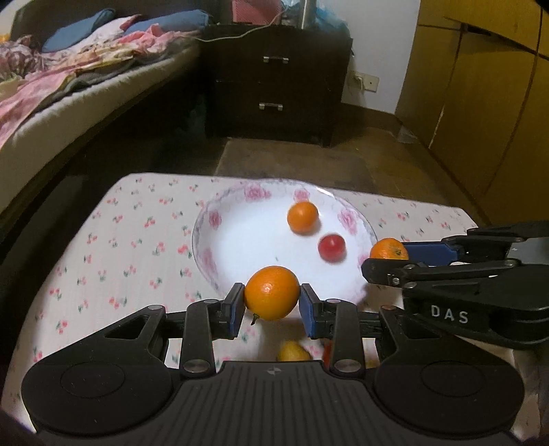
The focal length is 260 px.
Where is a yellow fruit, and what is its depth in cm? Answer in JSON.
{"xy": [271, 293], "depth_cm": 13.5}
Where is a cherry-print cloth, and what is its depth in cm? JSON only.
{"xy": [128, 259], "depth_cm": 23.9}
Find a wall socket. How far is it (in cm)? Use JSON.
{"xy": [363, 81], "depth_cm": 117.2}
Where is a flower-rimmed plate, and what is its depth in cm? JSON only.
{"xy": [243, 233], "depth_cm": 27.5}
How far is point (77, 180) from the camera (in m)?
0.281
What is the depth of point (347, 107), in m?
1.269
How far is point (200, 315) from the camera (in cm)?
9.2
